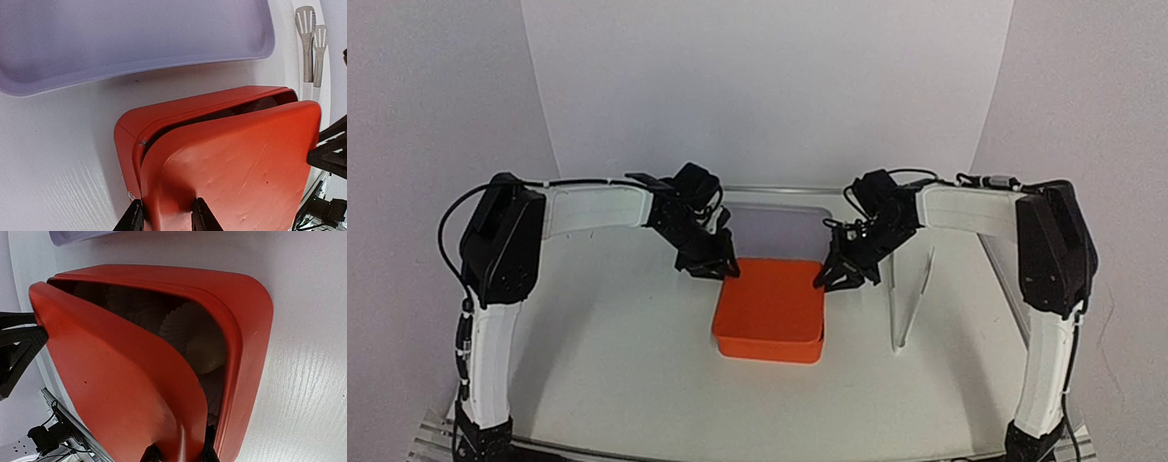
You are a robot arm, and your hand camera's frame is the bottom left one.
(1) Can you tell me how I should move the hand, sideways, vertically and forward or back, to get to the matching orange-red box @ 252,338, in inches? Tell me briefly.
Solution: 1.3 inches to the right, 2.0 inches up and 0.9 inches forward in the hand's frame.
